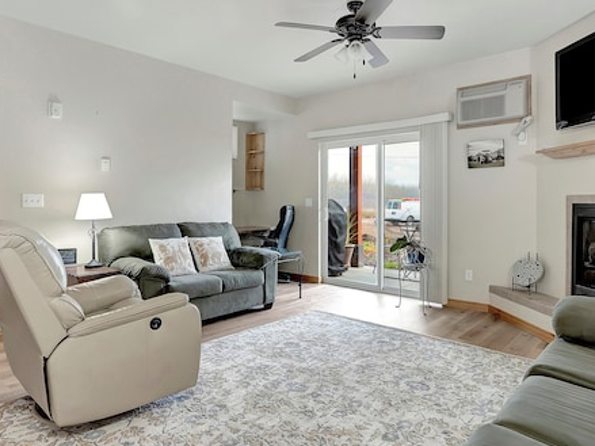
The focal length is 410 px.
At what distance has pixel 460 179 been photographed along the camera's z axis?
4637 mm

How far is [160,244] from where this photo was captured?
398cm

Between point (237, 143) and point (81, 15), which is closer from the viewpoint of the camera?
point (81, 15)

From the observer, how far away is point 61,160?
371cm

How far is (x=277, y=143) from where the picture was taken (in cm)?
633

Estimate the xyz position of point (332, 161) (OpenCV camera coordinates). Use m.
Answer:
(0.49, -0.86, 5.74)

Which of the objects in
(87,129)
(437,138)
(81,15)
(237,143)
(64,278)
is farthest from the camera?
(237,143)

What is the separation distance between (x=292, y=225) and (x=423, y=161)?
2.14 metres

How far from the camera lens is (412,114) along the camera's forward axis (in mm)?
4940

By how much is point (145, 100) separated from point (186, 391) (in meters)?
3.09

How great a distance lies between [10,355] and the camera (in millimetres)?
2267

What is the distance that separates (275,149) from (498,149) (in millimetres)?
3195

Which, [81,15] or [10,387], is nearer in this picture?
[10,387]

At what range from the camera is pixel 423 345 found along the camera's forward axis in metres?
3.34

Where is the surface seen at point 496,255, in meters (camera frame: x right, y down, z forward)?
(2.11, 0.34, 4.40)

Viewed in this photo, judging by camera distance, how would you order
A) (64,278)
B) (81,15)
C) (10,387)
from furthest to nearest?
(81,15), (10,387), (64,278)

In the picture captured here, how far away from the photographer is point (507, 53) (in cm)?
422

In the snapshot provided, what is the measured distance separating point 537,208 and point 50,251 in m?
4.18

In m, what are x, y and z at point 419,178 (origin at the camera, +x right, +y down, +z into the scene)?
(1.46, -0.54, 4.92)

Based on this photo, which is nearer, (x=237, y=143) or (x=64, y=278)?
(x=64, y=278)

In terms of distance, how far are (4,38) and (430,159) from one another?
4.32m

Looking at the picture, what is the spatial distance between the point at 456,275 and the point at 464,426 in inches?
109

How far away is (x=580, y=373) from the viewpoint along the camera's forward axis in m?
1.69
